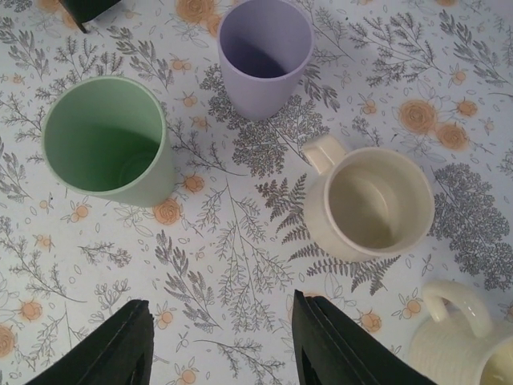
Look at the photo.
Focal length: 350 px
Question: If a laser pointer held at the cream mug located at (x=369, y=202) put its dot on the lavender tumbler located at (x=265, y=34), in which direction across the image was it shining, right or left?
Answer: left

Question: Does the left side of the frame lie nearer to the cream mug than the right side does?
Answer: no

Question: If the camera image is displayed rotated a half-turn, which side, left or right, would the mint-green tumbler located at (x=107, y=151) be on relative to the lavender tumbler located at (x=265, y=34)?
Answer: right

Question: If the centre marker had to be moved to sit on the mint-green tumbler located at (x=107, y=151), should the marker go right or left?
Answer: left

Question: Scanning this photo from top to bottom, which of the lavender tumbler located at (x=265, y=34) or the mint-green tumbler located at (x=107, y=151) do you reach last?
Answer: the mint-green tumbler

